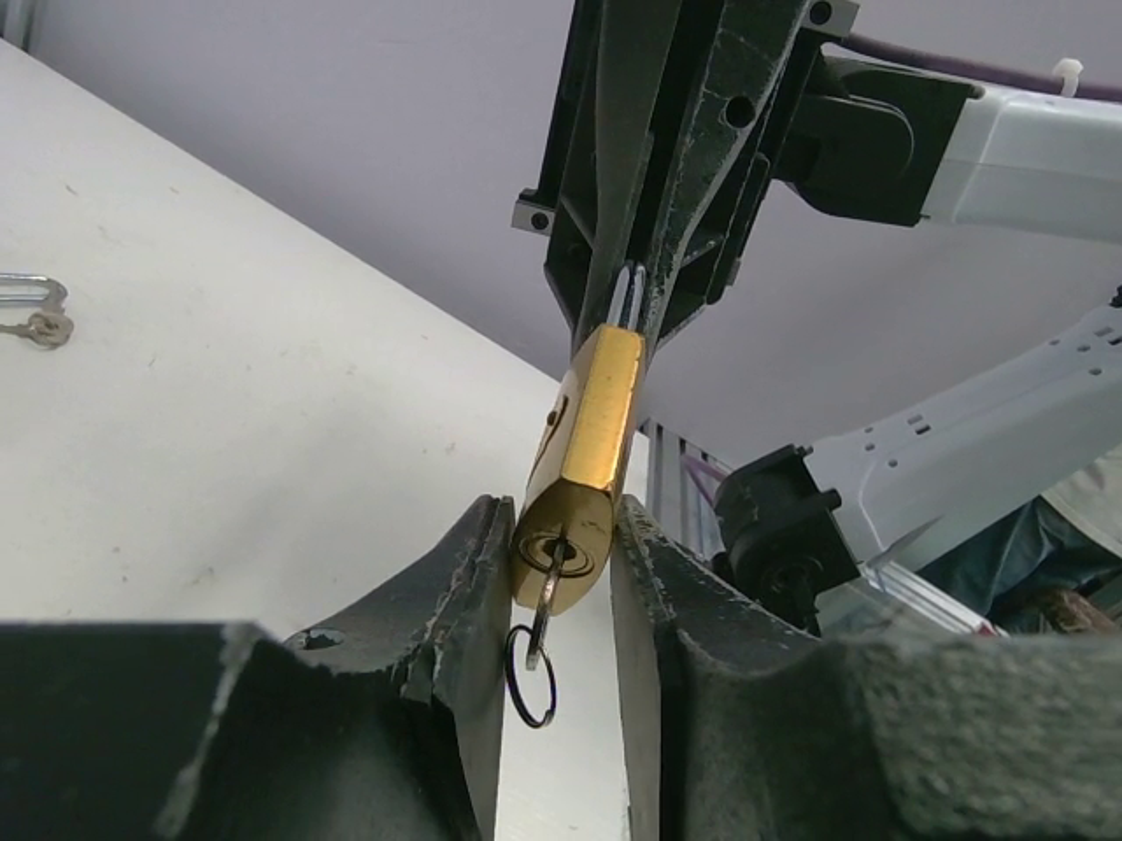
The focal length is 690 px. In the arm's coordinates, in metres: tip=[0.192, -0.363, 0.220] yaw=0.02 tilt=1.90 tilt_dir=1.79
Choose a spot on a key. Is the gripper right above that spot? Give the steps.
Key: pixel (547, 587)
Where the gripper would land: below the picture
Error right in the picture ≈ -0.004 m
Error up in the picture ≈ -0.028 m (measured parallel to the ground, though from here the point appears above the landing spot)
Picture right, in the arm's axes = (cos(yaw), sin(yaw)) = (cos(0.02), sin(0.02)) = (1.000, 0.020)
Picture up, in the arm's axes = (-sin(yaw), cos(yaw)) = (-0.020, 1.000)
Move = error right · picture right + error up · picture up = -0.004 · (1.000, 0.020) + (-0.028) · (-0.020, 1.000) = (-0.003, -0.028) m
Goal = tip + move = (0.192, -0.363) + (-0.003, -0.028) = (0.189, -0.391) m
Distance to move = √((-0.003)² + (-0.028)²) = 0.028 m
Lined up (within 0.02 m)? 0.028 ≥ 0.02, so no
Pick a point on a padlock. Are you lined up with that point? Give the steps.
Padlock: pixel (595, 423)
Where the gripper would land: below the picture
Error right in the picture ≈ -0.010 m
Error up in the picture ≈ -0.019 m (measured parallel to the ground, though from here the point appears above the landing spot)
Picture right, in the arm's axes = (cos(yaw), sin(yaw)) = (cos(0.02), sin(0.02)) = (1.000, 0.020)
Picture up, in the arm's axes = (-sin(yaw), cos(yaw)) = (-0.020, 1.000)
Move = error right · picture right + error up · picture up = -0.010 · (1.000, 0.020) + (-0.019) · (-0.020, 1.000) = (-0.010, -0.019) m
Goal = tip + move = (0.192, -0.363) + (-0.010, -0.019) = (0.182, -0.382) m
Distance to move = √((-0.010)² + (-0.019)²) = 0.021 m
Lined up (within 0.02 m)? 0.021 ≥ 0.02, so no
